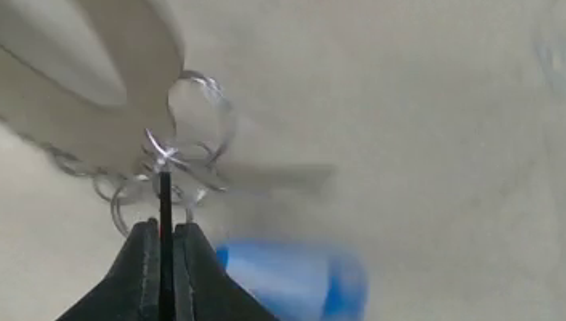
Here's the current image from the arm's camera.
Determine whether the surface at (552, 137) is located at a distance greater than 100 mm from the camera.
Yes.
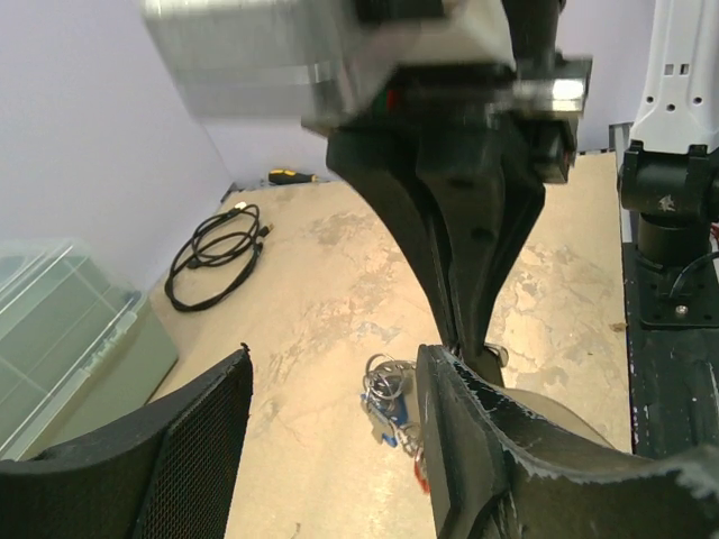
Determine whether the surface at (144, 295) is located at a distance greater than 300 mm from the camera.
Yes.
